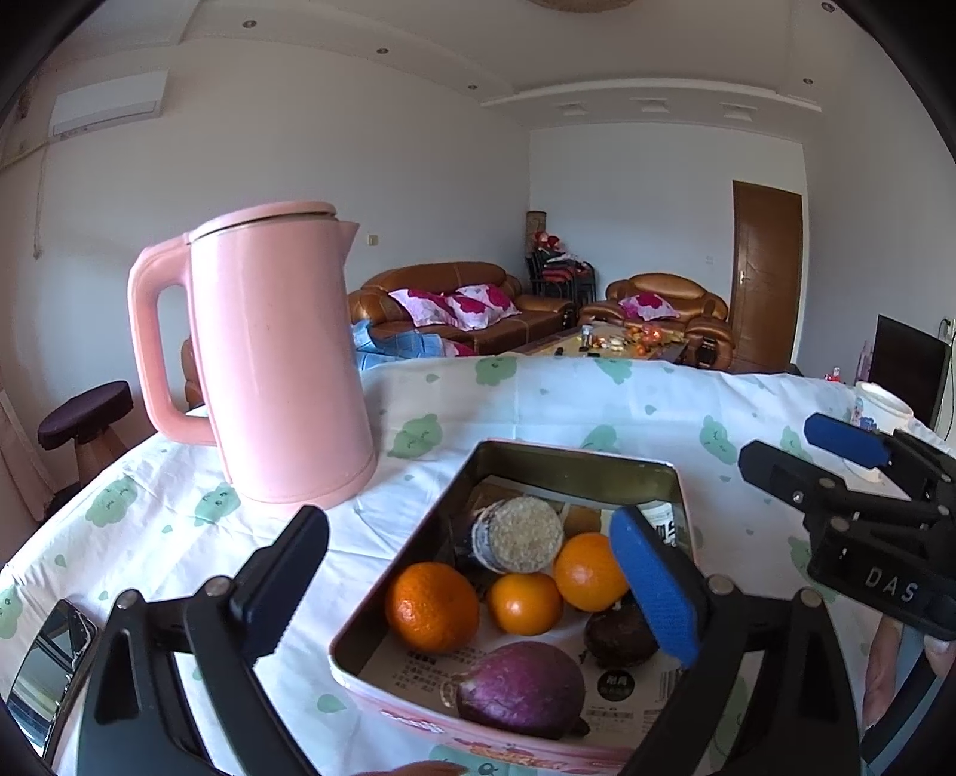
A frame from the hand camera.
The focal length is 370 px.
If you were moving the tall pink kettle instead, would you move it left or right, as the camera sees it, to put it dead centre?
Right
So that the arms' paths don't cross, which object should the right-hand arm in the image handle, the purple oval fruit @ (520, 686) or the tall pink kettle?
The purple oval fruit
Of the statements the tall pink kettle is nearer or the dark round fruit @ (618, 636) is nearer, regarding closeness to the lens, which one is an error?
The tall pink kettle is nearer
With y measured upward from the image's bottom edge, which of the tall pink kettle or the dark round fruit @ (618, 636) comes first when sorting by y descending?
The tall pink kettle
If a photographer sorted just the purple oval fruit @ (520, 686) and the cut brown stub into near and far layers, would the cut brown stub go in the foreground or the background?
The background
